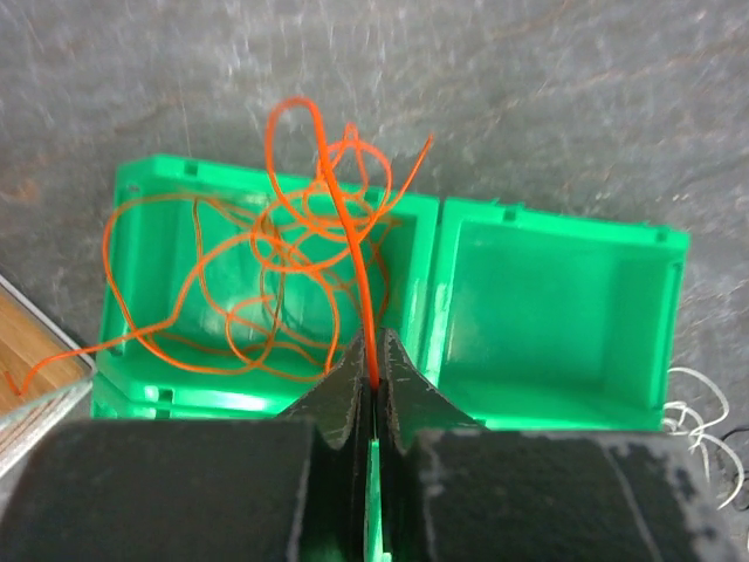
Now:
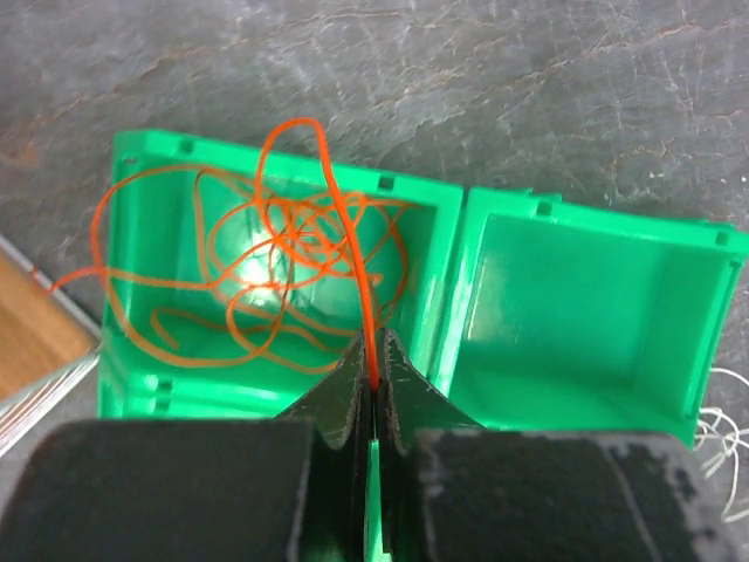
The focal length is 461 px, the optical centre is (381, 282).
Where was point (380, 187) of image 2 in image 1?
[366, 200]
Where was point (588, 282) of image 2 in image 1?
[553, 293]
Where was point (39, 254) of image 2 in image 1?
[33, 286]
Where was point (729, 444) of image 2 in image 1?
[695, 438]
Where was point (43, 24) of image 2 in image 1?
[51, 75]
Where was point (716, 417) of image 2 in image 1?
[681, 412]
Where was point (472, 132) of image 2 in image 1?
[440, 163]
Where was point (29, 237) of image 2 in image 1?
[24, 269]
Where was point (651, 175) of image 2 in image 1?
[598, 195]
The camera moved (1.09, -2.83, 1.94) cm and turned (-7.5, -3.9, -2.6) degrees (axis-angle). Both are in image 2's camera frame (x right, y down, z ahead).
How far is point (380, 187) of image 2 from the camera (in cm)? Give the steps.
Same point in image 1: (366, 200)
Lens distortion: small
Corrected for the turn = (366, 200) rotated by (7.5, 3.9, 2.6) degrees = (403, 136)
Parallax in y = 136 - 187 = -51 px
Pixels from centre = 136 - 282 = -146 px
Depth = (focal length * move down - pixels from centre * move ahead) / parallax = (461 * (-2.83) - (-146) * 1.94) / (-51) = (-1304.63 - (-283.24)) / (-51) = -1021.39 / (-51) = 20.0 cm
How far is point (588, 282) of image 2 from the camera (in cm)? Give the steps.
Same point in image 1: (553, 293)
Lens distortion: small
Corrected for the turn = (553, 293) rotated by (7.5, 3.9, 2.6) degrees = (591, 241)
Parallax in y = 241 - 282 = -41 px
Pixels from centre = 241 - 282 = -41 px
Depth = (focal length * move down - pixels from centre * move ahead) / parallax = (461 * (-2.83) - (-41) * 1.94) / (-41) = (-1304.63 - (-79.54)) / (-41) = -1225.09 / (-41) = 29.9 cm
